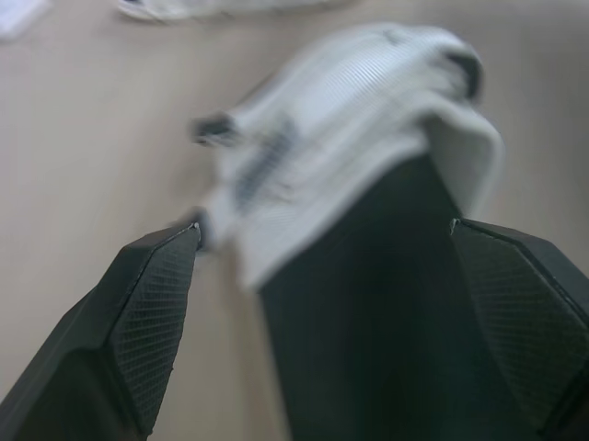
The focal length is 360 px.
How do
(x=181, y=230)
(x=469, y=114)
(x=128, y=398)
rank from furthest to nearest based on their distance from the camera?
(x=469, y=114)
(x=181, y=230)
(x=128, y=398)

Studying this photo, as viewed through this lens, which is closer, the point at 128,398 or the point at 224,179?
the point at 128,398

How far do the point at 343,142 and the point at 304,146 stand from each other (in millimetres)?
15

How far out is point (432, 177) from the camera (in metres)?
0.143

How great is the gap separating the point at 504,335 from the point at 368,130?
0.280 feet

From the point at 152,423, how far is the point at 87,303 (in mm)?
26

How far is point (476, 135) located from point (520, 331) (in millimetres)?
83

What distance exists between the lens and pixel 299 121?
0.466 ft

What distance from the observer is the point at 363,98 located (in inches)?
5.35

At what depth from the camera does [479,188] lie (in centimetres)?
14.2

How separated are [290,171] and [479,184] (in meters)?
0.074

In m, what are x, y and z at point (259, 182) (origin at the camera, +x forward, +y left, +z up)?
(0.140, 0.014, 0.014)

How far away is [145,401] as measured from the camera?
6.6 centimetres

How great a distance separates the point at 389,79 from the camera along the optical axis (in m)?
0.136

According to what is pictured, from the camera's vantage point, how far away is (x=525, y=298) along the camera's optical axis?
7.0 cm

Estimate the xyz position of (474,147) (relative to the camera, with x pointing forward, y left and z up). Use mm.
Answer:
(136, -67, 27)

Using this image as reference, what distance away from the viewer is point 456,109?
0.129 meters

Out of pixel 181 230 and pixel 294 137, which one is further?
pixel 294 137

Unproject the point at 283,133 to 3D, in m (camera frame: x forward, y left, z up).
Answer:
(0.144, 0.005, 0.034)

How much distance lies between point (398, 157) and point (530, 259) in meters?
0.074

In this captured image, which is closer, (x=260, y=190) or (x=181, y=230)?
(x=181, y=230)

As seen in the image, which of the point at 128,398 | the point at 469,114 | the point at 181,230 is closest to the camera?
the point at 128,398

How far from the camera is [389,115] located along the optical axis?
0.135 metres
